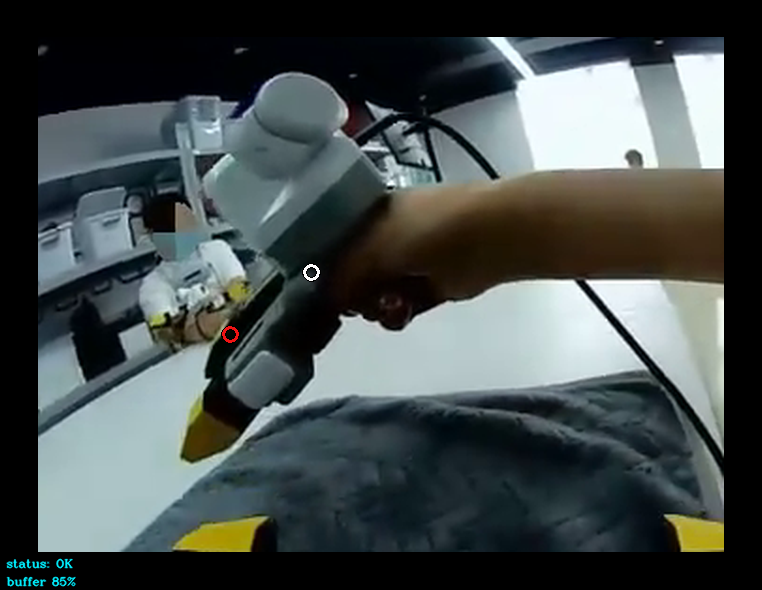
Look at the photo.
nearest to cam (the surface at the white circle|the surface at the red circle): the surface at the white circle
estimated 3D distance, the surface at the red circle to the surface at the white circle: 8.4 cm
